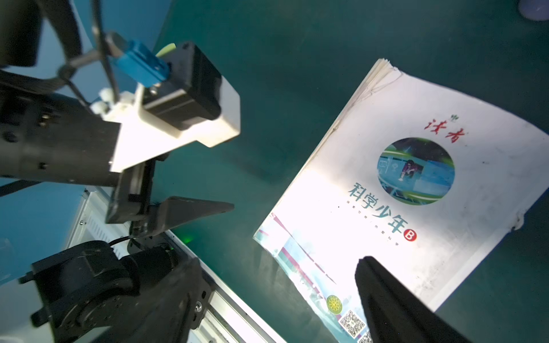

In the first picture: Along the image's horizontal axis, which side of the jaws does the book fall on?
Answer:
right
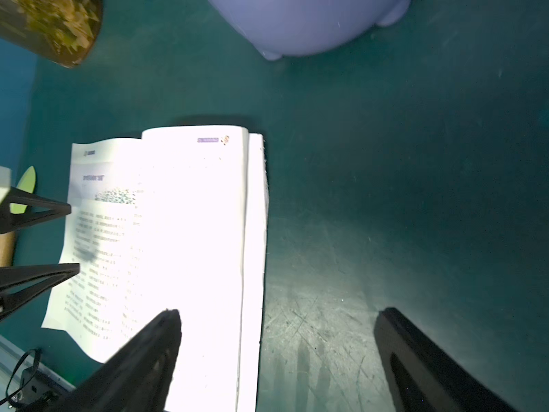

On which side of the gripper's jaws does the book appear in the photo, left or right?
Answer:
left
